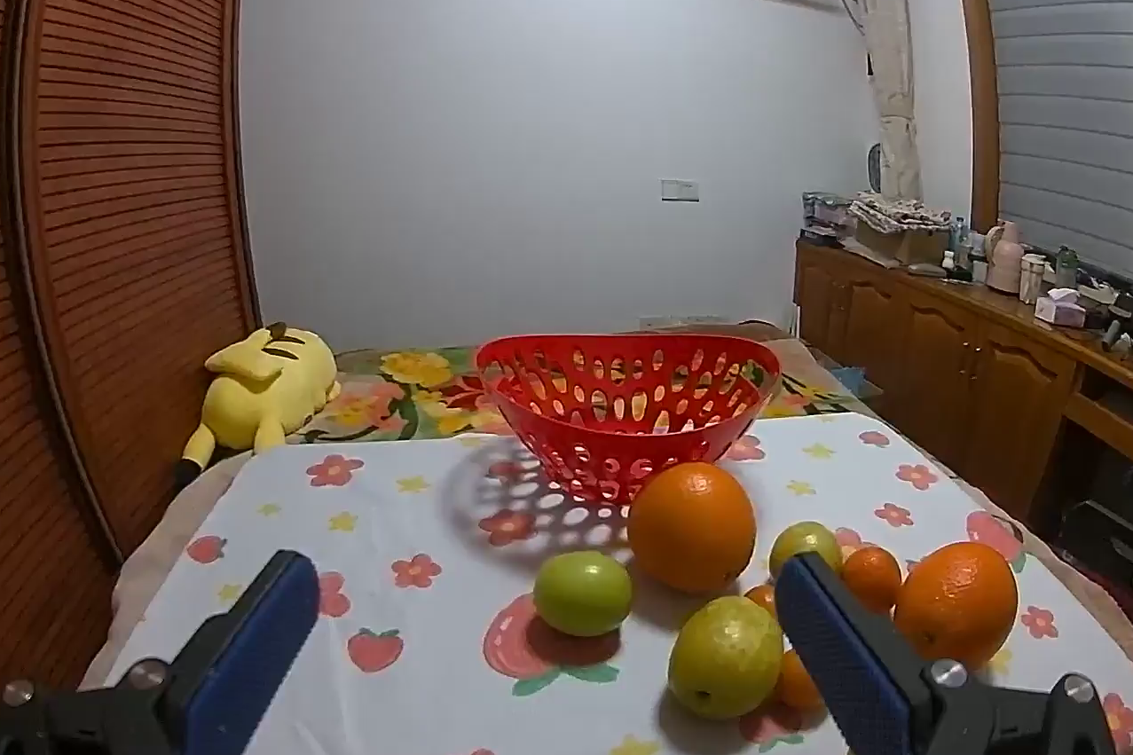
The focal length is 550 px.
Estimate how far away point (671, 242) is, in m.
2.258
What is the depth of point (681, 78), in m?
1.965
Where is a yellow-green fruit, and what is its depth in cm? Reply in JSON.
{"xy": [808, 536], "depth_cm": 30.8}
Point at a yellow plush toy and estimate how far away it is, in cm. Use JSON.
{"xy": [276, 380], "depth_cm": 100.5}
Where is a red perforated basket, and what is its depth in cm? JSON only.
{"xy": [606, 412], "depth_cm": 54.4}
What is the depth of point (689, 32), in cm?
188.0
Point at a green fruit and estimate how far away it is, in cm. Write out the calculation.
Position in the image: (581, 592)
Endpoints: (533, 593), (632, 593)
Size in the image = 632 - 533 = 99 px
Physical size ≈ 5.5 cm
Distance = focal length · physical size / size in the image = 550 · 5.5 / 99 = 30.6 cm
